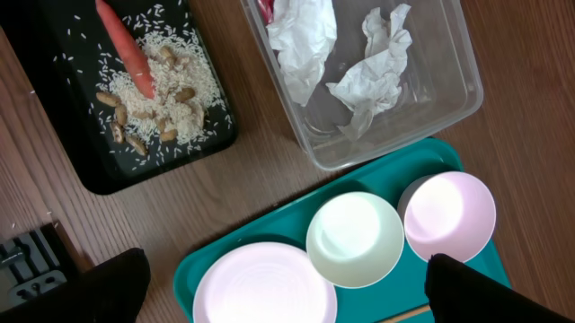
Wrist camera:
fingertips to the black tray located at column 37, row 21 under 0.17 meters? (Y/N) N
fingertips to the carrot located at column 135, row 59 under 0.7 meters? (Y/N) Y
fingertips to the small nut scrap located at column 109, row 99 under 0.7 meters? (Y/N) Y
